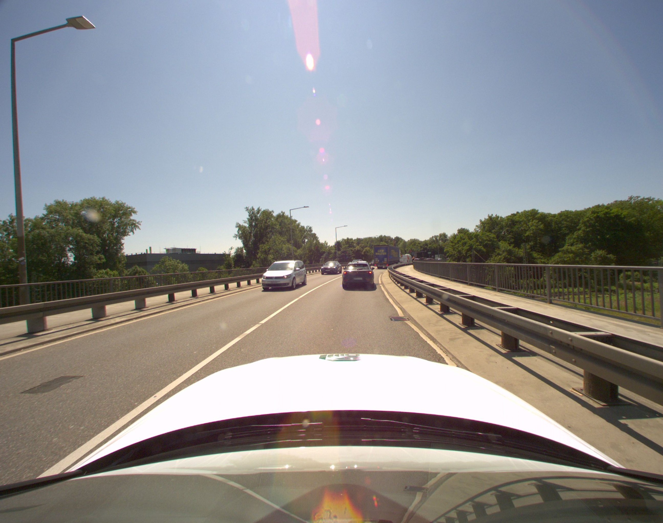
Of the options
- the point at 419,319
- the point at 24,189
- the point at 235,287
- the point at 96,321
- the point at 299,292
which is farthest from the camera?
the point at 235,287

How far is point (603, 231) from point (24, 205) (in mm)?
105567

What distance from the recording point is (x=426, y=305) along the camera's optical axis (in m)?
7.35

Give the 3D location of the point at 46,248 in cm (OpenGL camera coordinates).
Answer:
(-7870, 321, -6745)

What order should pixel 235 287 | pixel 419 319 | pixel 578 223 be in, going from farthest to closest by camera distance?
pixel 578 223 → pixel 235 287 → pixel 419 319

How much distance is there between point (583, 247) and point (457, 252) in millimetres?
27782

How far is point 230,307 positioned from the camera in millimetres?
8452

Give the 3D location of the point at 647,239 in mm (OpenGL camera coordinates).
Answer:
(83445, 5468, -66502)

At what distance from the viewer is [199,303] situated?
31.4 ft

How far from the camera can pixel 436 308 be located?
675cm

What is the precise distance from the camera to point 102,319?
658 centimetres

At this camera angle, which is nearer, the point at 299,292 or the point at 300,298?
the point at 300,298

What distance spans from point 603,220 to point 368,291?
9275 cm

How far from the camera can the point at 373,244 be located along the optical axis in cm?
4252

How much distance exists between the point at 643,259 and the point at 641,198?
19.8 metres

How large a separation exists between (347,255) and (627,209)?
265 feet

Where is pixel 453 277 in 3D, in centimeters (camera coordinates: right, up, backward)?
(622, -92, -1315)

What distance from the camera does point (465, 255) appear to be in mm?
78051

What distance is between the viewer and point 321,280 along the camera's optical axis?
1951 centimetres

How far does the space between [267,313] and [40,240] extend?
4043 inches

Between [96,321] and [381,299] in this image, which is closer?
[96,321]

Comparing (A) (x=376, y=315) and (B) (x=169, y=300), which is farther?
(B) (x=169, y=300)

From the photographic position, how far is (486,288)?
31.6 ft
